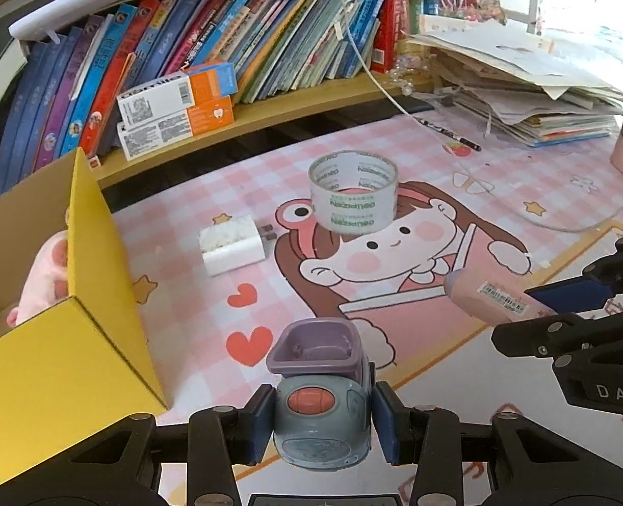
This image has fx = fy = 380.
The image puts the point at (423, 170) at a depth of 16 inches.
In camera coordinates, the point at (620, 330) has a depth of 4 inches.
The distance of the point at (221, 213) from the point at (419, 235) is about 8 inches.
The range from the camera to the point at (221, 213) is 15 inches.
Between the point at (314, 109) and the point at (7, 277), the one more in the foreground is the point at (7, 277).
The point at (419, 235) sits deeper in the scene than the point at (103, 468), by 11 inches.
